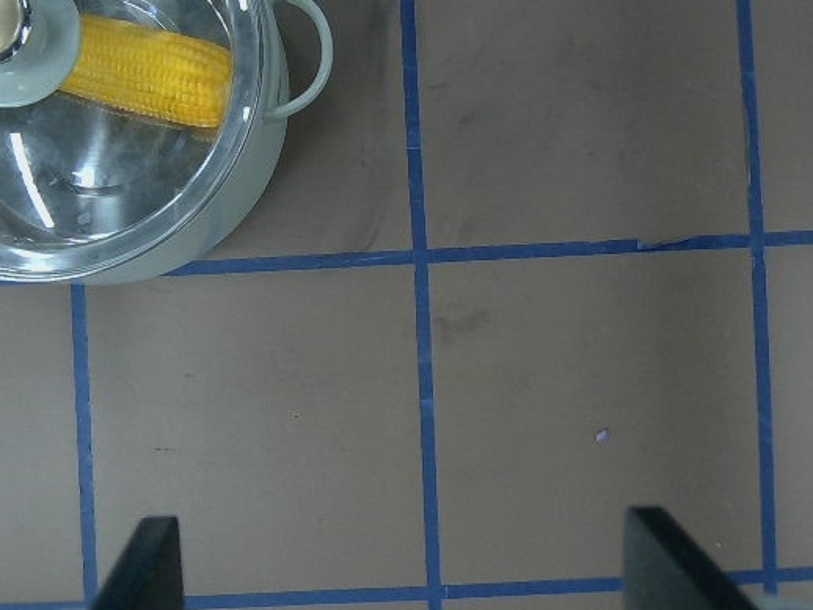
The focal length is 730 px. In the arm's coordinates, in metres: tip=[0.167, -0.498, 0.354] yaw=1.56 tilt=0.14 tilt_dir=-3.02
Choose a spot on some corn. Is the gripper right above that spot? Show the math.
Corn: pixel (138, 69)
Going straight down, the gripper lands at: (372, 365)
Offset right in the image ≈ -0.135 m
Offset up in the image ≈ 0.185 m
Image right, in the arm's axes = (cos(yaw), sin(yaw)) = (cos(1.56), sin(1.56)) = (0.011, 1.000)
Image up, in the arm's axes = (-sin(yaw), cos(yaw)) = (-1.000, 0.011)
Move = offset right × image right + offset up × image up = -0.135 × (0.011, 1.000) + 0.185 × (-1.000, 0.011) = (-0.186, -0.133) m
Target = tip + move = (0.167, -0.498) + (-0.186, -0.133) = (-0.019, -0.631) m
Distance to move = √((-0.186)² + (-0.133)²) = 0.229 m
Lined up (within 0.02 m)? 0.229 ≥ 0.02, so no
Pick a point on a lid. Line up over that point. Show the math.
Lid: pixel (33, 181)
Going straight down, the gripper lands at: (372, 365)
Offset right in the image ≈ -0.207 m
Offset up in the image ≈ 0.124 m
Image right, in the arm's axes = (cos(yaw), sin(yaw)) = (cos(1.56), sin(1.56)) = (0.011, 1.000)
Image up, in the arm's axes = (-sin(yaw), cos(yaw)) = (-1.000, 0.011)
Move = offset right × image right + offset up × image up = -0.207 × (0.011, 1.000) + 0.124 × (-1.000, 0.011) = (-0.126, -0.206) m
Target = tip + move = (0.167, -0.498) + (-0.126, -0.206) = (0.041, -0.704) m
Distance to move = √((-0.126)² + (-0.206)²) = 0.241 m
Lined up already (within 0.02 m)? 0.241 ≥ 0.02, so no
